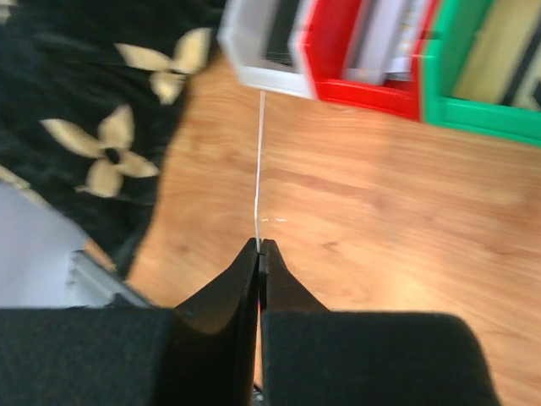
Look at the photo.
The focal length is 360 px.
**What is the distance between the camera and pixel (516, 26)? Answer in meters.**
Approximately 0.286 meters.

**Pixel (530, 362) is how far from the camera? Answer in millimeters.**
Approximately 280 millimeters.

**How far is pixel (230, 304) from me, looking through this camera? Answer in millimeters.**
Approximately 81 millimeters.

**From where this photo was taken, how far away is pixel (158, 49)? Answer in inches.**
Approximately 19.7 inches.

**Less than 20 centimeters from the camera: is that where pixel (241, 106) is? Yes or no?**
No.

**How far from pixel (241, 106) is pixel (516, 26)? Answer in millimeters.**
Approximately 324 millimeters.

